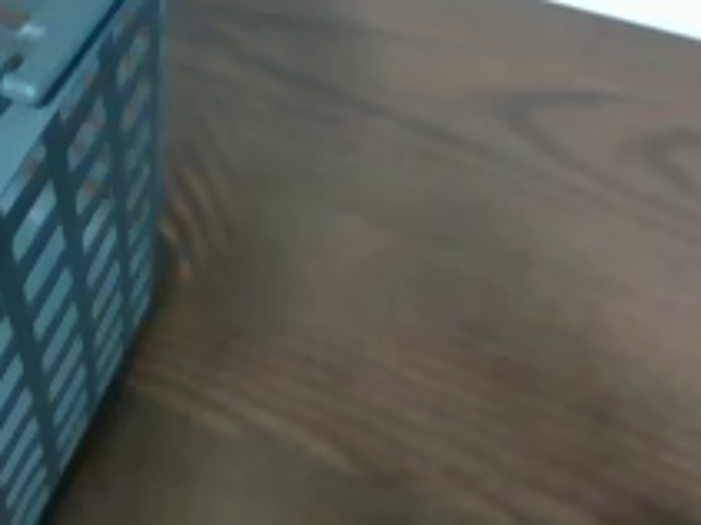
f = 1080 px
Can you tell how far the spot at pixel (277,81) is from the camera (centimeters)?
64.2 cm
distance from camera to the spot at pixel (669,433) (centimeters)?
52.3 cm
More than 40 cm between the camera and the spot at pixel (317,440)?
Yes
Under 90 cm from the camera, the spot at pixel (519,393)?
Yes
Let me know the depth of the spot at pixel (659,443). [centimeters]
52.0 cm
